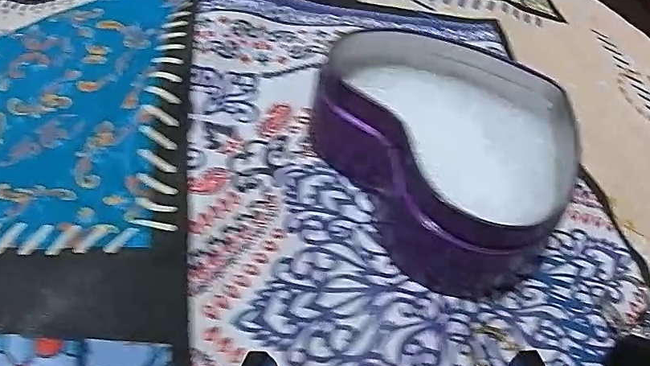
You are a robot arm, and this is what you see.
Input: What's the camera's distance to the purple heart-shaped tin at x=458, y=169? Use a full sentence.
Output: The purple heart-shaped tin at x=458, y=169 is at a depth of 15.7 cm.
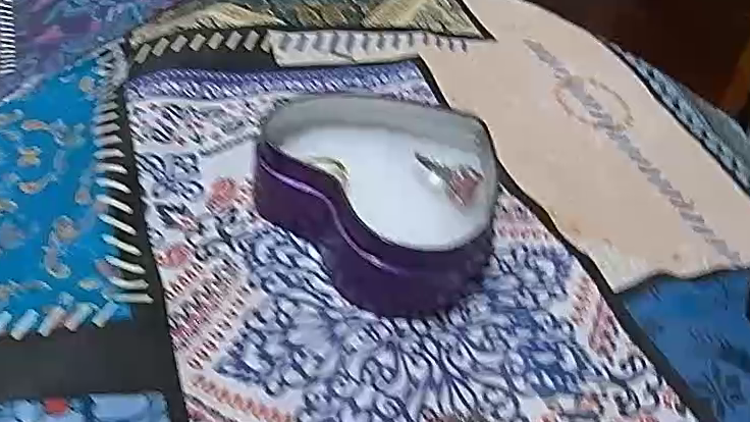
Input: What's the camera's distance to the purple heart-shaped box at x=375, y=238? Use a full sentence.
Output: The purple heart-shaped box at x=375, y=238 is at a depth of 20.4 cm.
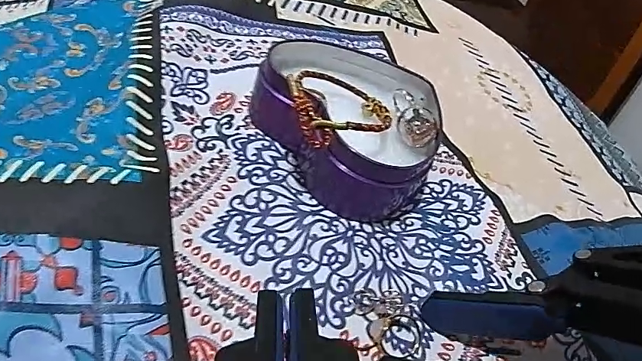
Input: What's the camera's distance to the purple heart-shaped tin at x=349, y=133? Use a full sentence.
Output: The purple heart-shaped tin at x=349, y=133 is at a depth of 21.1 cm.
